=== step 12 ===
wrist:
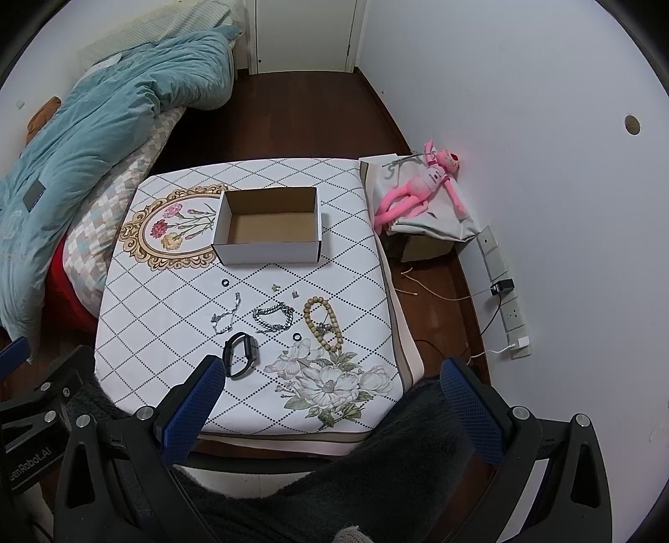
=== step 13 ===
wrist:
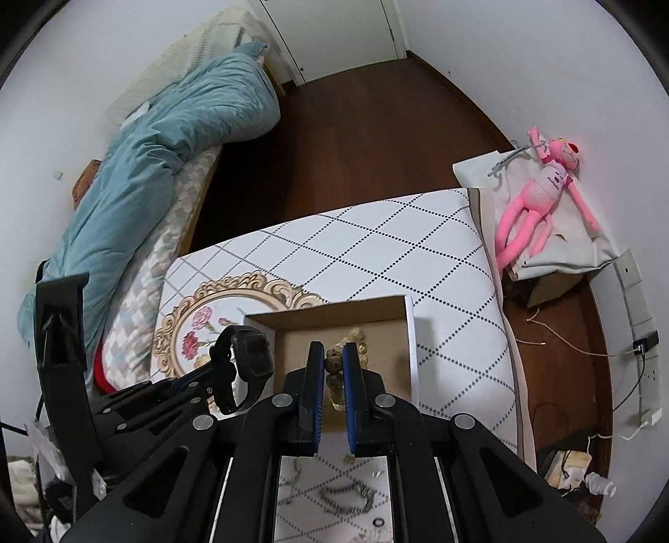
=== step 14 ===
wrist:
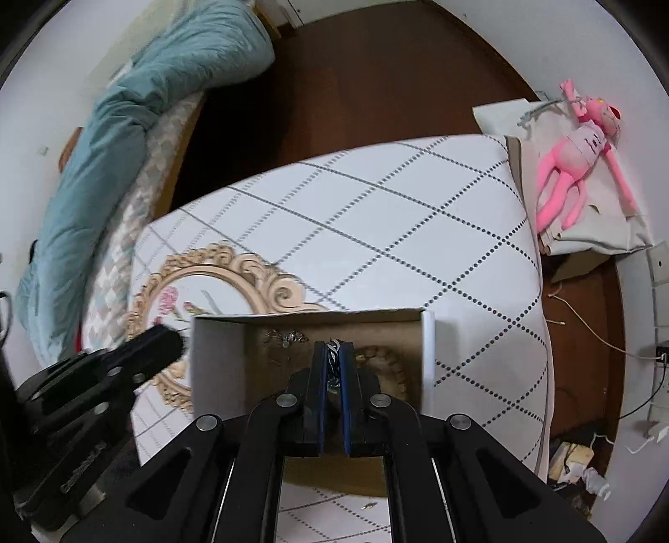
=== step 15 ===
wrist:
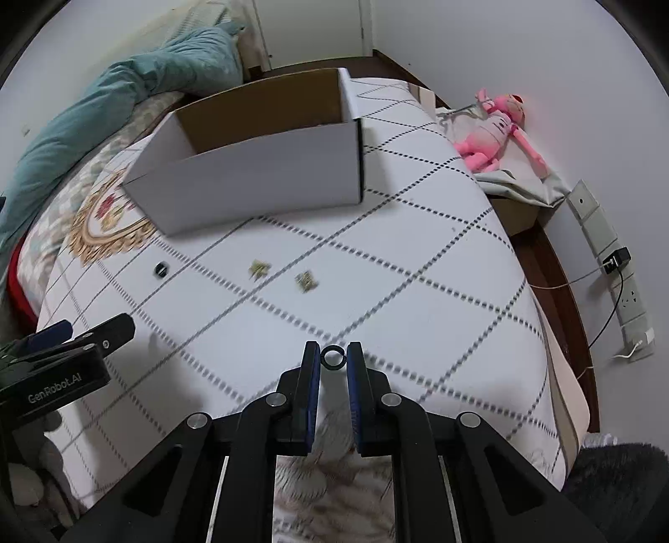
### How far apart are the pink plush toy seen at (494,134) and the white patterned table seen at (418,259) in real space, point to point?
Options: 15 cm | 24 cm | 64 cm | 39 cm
64 cm

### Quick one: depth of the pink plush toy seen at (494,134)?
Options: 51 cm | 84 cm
51 cm

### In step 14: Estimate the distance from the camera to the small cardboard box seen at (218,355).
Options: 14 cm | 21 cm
21 cm

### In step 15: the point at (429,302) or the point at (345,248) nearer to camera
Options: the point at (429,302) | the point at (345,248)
the point at (429,302)

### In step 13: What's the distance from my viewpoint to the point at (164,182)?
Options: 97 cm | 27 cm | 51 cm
51 cm

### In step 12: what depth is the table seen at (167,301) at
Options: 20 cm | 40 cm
40 cm

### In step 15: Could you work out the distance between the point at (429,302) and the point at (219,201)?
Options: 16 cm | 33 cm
16 cm

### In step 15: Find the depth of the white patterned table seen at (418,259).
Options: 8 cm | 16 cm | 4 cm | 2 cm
16 cm

